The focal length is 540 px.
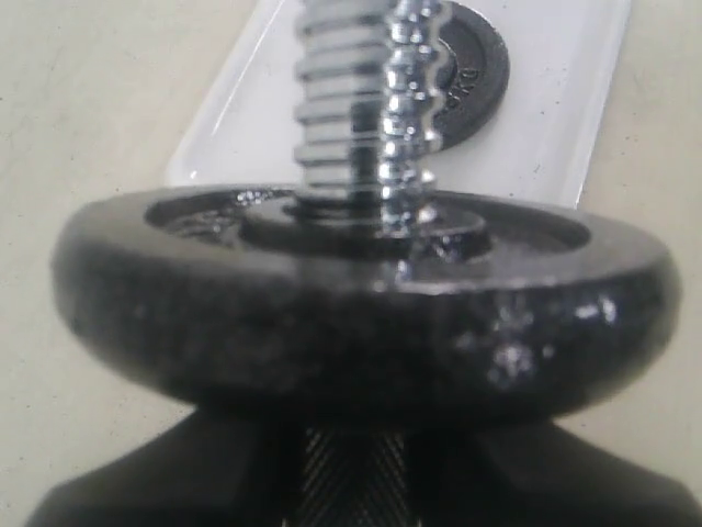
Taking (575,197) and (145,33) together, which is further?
(145,33)

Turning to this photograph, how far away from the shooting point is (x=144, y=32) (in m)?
0.361

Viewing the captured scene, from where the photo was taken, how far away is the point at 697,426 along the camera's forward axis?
0.681 ft

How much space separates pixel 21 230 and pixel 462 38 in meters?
0.267

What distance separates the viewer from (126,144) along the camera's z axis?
12.60 inches

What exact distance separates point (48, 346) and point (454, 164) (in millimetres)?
230

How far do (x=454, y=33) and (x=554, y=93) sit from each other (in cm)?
6.2

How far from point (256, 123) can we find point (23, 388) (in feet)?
0.606

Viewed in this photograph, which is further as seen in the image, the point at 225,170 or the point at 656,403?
the point at 225,170

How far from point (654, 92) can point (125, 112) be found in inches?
11.57

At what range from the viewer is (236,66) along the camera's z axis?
329 millimetres

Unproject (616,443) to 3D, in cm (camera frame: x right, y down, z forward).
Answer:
(10.3, 7.8, 21.0)

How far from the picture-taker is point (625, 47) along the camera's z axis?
28.4 cm

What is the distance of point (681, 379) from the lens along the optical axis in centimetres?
21.5

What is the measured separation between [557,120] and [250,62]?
0.180 metres

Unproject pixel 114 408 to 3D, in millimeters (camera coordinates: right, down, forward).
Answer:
(-114, 82, 264)

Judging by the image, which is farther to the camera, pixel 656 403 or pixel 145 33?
pixel 145 33

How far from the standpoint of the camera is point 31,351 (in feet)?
0.939

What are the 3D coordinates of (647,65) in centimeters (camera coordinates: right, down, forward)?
(15.2, -8.9, 27.8)

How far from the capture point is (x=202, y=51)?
34.5 cm

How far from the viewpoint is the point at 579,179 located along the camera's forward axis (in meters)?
0.258
